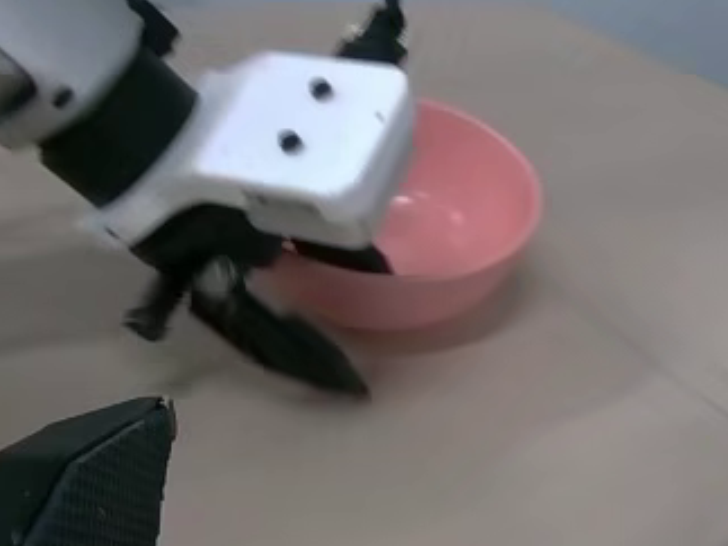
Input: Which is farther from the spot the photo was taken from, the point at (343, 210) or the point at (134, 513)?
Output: The point at (343, 210) is further.
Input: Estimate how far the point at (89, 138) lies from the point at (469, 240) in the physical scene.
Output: It comes to 207 millimetres.
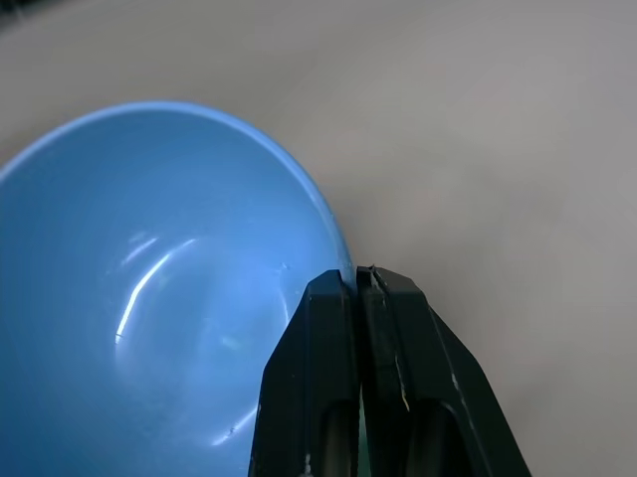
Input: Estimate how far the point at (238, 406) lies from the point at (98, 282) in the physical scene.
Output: It comes to 70 millimetres.
